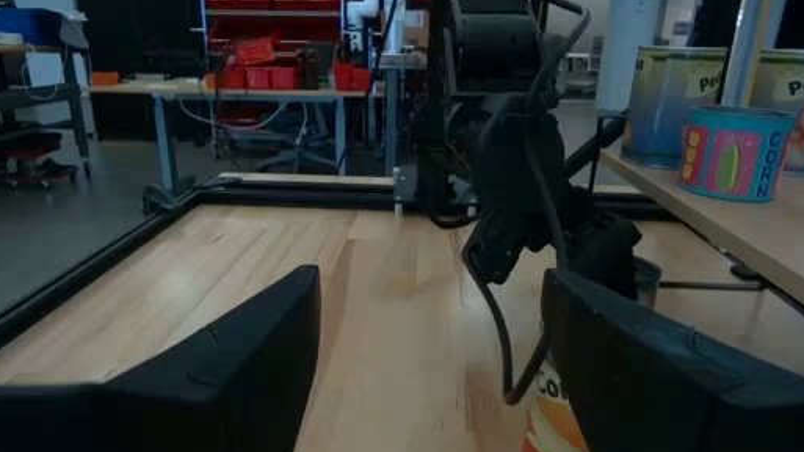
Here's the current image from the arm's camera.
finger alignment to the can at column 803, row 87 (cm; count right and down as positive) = [31.4, -0.9]
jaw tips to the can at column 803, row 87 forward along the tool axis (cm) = 31.6
